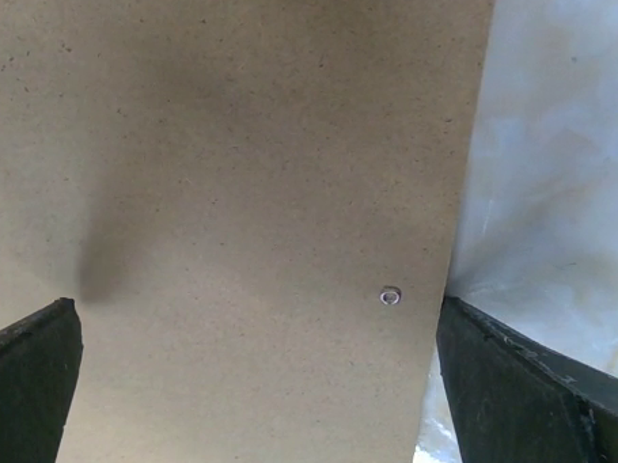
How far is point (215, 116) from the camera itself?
0.12m

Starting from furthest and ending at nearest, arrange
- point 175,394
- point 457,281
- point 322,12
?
point 175,394 > point 457,281 > point 322,12

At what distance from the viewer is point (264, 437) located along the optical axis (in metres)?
0.18

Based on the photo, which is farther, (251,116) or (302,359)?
(302,359)

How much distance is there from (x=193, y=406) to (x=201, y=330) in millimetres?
32

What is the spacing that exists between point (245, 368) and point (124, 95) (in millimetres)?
80

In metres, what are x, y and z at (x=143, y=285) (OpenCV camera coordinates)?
(-0.042, 0.014, 0.145)

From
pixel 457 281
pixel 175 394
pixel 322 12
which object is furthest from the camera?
pixel 175 394

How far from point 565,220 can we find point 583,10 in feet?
0.14

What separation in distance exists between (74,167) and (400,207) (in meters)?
0.07

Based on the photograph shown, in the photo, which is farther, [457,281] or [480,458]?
[457,281]

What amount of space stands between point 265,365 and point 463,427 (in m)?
0.05

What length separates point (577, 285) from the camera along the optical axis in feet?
0.45

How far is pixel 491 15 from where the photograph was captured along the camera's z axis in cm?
10.3

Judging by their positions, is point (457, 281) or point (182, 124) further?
point (457, 281)

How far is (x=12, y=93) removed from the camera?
4.67 inches

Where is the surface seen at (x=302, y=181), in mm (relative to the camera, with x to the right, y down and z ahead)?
(-2, -11, 125)

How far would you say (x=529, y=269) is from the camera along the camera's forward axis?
0.448ft

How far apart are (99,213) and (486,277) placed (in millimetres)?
92

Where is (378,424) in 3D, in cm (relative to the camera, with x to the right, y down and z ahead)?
(1.9, 5.5, 17.0)

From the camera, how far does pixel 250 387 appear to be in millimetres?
165

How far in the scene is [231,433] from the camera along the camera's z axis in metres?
0.18

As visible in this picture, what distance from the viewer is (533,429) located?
9.7cm
